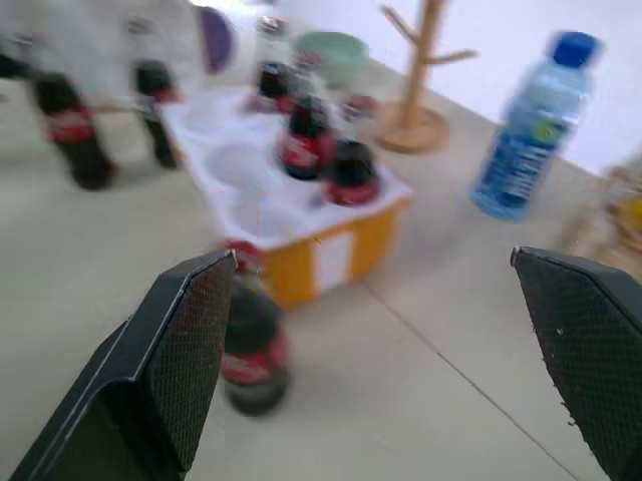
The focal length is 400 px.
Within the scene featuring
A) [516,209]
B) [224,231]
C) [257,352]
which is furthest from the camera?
[516,209]

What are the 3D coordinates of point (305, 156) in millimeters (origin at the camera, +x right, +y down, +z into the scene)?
(-10, -76, 358)

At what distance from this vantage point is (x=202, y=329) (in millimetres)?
77

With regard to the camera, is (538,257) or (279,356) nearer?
(538,257)

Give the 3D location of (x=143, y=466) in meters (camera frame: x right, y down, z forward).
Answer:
(-0.027, 0.036, 0.062)

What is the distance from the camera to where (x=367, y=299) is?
15.95 inches

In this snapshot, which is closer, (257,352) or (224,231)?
(257,352)

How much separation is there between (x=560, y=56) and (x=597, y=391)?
0.414m

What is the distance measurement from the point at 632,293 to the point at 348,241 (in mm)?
286

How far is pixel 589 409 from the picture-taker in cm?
7.2

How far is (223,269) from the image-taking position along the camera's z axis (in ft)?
0.304

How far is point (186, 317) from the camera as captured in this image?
0.070 m

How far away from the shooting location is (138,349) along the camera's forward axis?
60 mm

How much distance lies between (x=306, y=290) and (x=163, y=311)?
1.016ft

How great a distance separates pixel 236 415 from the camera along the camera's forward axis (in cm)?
31.7

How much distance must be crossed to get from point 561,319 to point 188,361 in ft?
0.245

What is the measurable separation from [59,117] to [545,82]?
504 millimetres

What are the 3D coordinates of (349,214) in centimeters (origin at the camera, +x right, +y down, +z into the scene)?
(2.8, -2.2, 33.6)

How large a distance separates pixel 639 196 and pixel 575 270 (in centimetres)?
37.9

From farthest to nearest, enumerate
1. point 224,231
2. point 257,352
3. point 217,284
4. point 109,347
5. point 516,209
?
point 516,209 → point 224,231 → point 257,352 → point 217,284 → point 109,347

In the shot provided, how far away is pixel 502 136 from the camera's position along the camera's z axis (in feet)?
1.436

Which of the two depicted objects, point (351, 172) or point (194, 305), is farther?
point (351, 172)

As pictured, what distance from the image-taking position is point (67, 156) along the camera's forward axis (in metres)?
0.452
